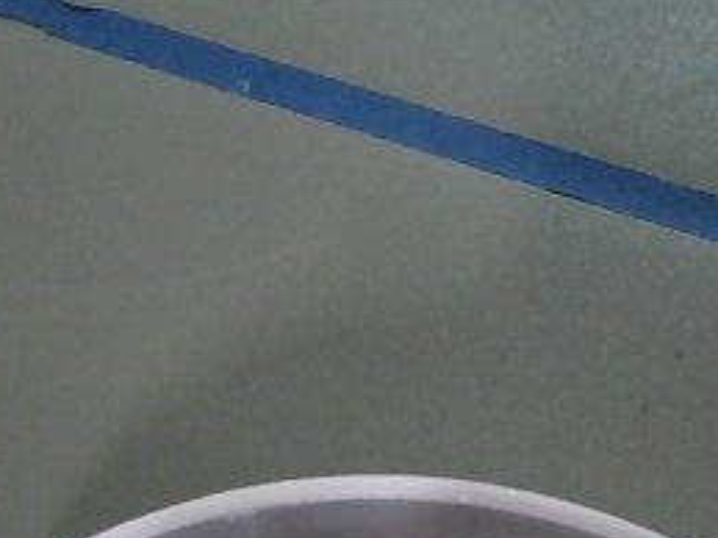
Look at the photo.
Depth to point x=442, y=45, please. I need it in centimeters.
30.0 cm
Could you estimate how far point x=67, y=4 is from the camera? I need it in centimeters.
31.6 cm
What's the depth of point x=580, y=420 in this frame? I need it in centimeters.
27.6 cm
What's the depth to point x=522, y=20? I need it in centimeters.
29.8 cm
